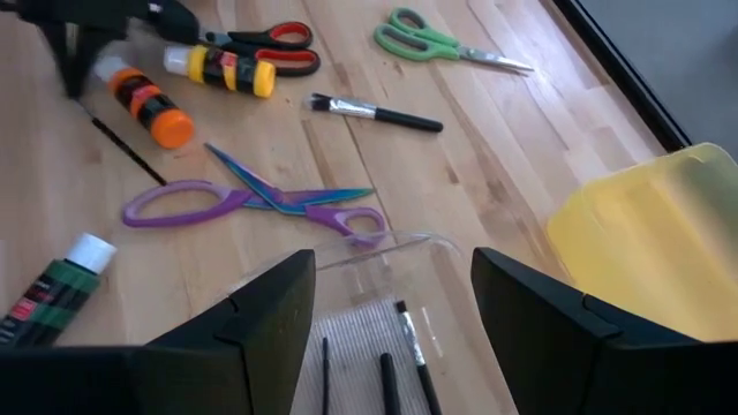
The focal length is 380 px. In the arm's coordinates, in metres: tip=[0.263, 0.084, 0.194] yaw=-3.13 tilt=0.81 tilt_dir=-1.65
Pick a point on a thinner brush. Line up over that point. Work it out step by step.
Thinner brush: pixel (339, 105)
Spot straight below the gripper: (356, 342)
Gap right in the image ≈ -0.021 m
Gap up in the image ≈ 0.225 m
Image right, in the arm's axes = (cos(yaw), sin(yaw)) = (cos(-3.13), sin(-3.13)) = (-1.000, -0.012)
Image up, in the arm's axes = (-sin(yaw), cos(yaw)) = (0.012, -1.000)
Move = gap right · image right + gap up · image up = -0.021 · (-1.000, -0.012) + 0.225 · (0.012, -1.000) = (0.024, -0.225) m
New position = tip + move = (0.263, 0.084) + (0.024, -0.225) = (0.287, -0.141) m
Length of the move = √(0.024² + (-0.225)²) = 0.226 m
Already lined up (within 0.02 m)? 0.226 ≥ 0.02, so no
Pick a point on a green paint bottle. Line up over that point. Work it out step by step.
Green paint bottle: pixel (35, 323)
Spot straight below the gripper: (356, 342)
Gap right in the image ≈ -0.210 m
Gap up in the image ≈ 0.004 m
Image right, in the arm's axes = (cos(yaw), sin(yaw)) = (cos(-3.13), sin(-3.13)) = (-1.000, -0.012)
Image up, in the arm's axes = (-sin(yaw), cos(yaw)) = (0.012, -1.000)
Move = gap right · image right + gap up · image up = -0.210 · (-1.000, -0.012) + 0.004 · (0.012, -1.000) = (0.210, -0.001) m
New position = tip + move = (0.263, 0.084) + (0.210, -0.001) = (0.473, 0.083) m
Length of the move = √(0.210² + (-0.001)²) = 0.210 m
Already lined up (within 0.02 m)? 0.210 ≥ 0.02, so no
